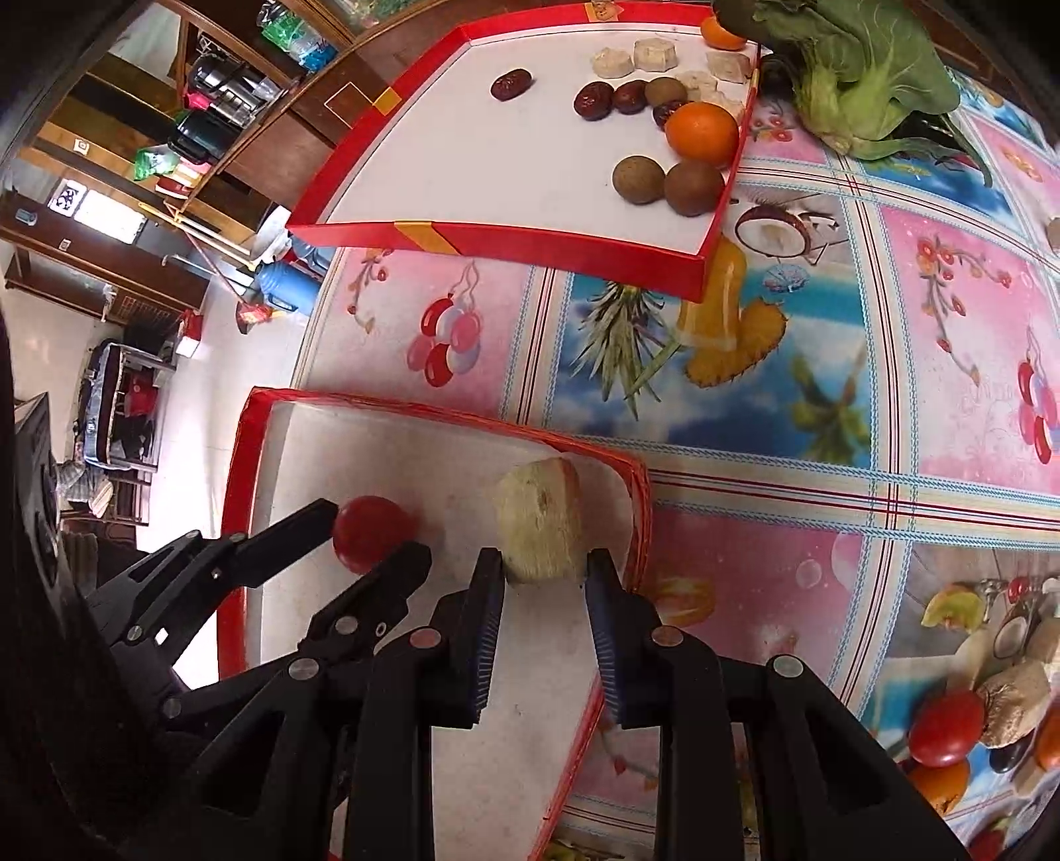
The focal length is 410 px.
Query: i need the depth for the tomato at 370,527
I need it in m. A rough figure will do.
Result: Looks like 0.14m.
Query: i need the depth for the pale cut fruit chunk at 538,497
I need it in m. A rough figure will do.
Result: Looks like 0.11m.
Query: Width of the pale cut fruit chunk at 538,497 greater than 0.04m?
Result: No
